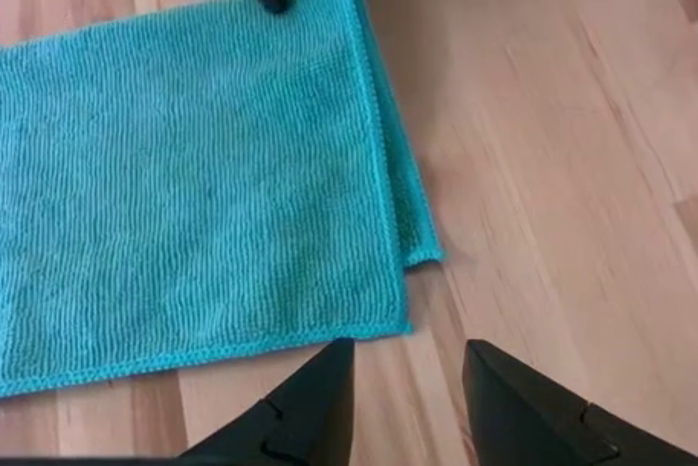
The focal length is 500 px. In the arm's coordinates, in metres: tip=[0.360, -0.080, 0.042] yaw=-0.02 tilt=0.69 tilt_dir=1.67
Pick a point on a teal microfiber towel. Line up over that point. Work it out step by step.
Teal microfiber towel: pixel (153, 205)
Where the gripper would land: (421, 385)
Offset right in the image ≈ -0.087 m
Offset up in the image ≈ 0.060 m
Image right, in the arm's axes = (cos(yaw), sin(yaw)) = (cos(-0.02), sin(-0.02)) = (1.000, -0.020)
Image up, in the arm's axes = (-sin(yaw), cos(yaw)) = (0.020, 1.000)
Move = offset right · image right + offset up · image up = -0.087 · (1.000, -0.020) + 0.060 · (0.020, 1.000) = (-0.086, 0.062) m
Target = tip + move = (0.360, -0.080) + (-0.086, 0.062) = (0.274, -0.018) m
Length of the move = √((-0.086)² + 0.062²) = 0.106 m
Lined up before the move (within 0.02 m)? 0.106 ≥ 0.02, so no
